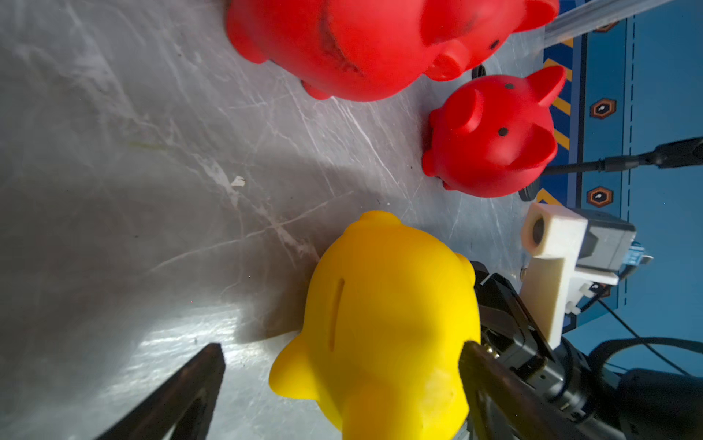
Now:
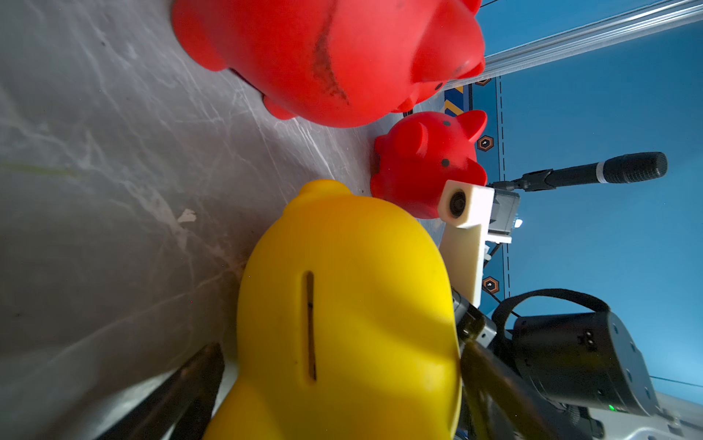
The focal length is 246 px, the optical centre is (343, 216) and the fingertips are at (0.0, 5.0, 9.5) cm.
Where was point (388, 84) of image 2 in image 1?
[399, 51]
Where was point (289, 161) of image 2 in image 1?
[327, 137]
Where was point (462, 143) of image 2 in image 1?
[528, 108]
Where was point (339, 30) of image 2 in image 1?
[336, 8]
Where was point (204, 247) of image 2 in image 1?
[251, 207]
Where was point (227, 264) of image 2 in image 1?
[270, 222]
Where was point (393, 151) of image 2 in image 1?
[444, 125]
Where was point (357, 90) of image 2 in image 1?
[367, 61]
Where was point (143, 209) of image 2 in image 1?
[207, 174]
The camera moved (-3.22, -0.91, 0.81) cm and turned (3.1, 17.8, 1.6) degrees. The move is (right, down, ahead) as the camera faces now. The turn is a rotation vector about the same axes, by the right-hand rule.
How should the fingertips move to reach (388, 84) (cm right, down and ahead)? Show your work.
In image 1: (399, 51)
Lens distortion: small
With the camera's turn undone = (399, 51) rotated by (-3.1, -17.8, -1.6) degrees = (317, 72)
Parallax in x = 317 - 388 = -71 px
Pixels from centre = 317 - 343 = -26 px
Depth = (focal length · move right - pixels from centre · move ahead) / parallax = (246 · (-3.22) - (-26) · 0.81) / (-71) = (-792.12 - (-21.06)) / (-71) = -771.06 / (-71) = 10.9 cm
Right of the camera ≈ 2.0 cm
Down from the camera ≈ -5.5 cm
From the fingertips = (right, down, depth) - fingertips = (2.0, -5.5, 10.9) - (0.0, 5.0, 9.5) = (2.0, -10.5, 1.4) cm
Between the fingers? no
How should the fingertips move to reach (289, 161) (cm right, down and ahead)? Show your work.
In image 1: (327, 137)
Lens distortion: small
With the camera's turn undone = (327, 137) rotated by (-3.1, -17.8, -1.6) degrees = (245, 148)
Parallax in x = 245 - 289 = -44 px
Pixels from centre = 245 - 343 = -98 px
Depth = (focal length · move right - pixels from centre · move ahead) / parallax = (246 · (-3.22) - (-98) · 0.81) / (-44) = (-792.12 - (-79.38)) / (-44) = -712.74 / (-44) = 16.2 cm
Right of the camera ≈ -3.6 cm
Down from the camera ≈ -3.4 cm
From the fingertips = (right, down, depth) - fingertips = (-3.6, -3.4, 16.2) - (0.0, 5.0, 9.5) = (-3.6, -8.4, 6.7) cm
Between the fingers? no
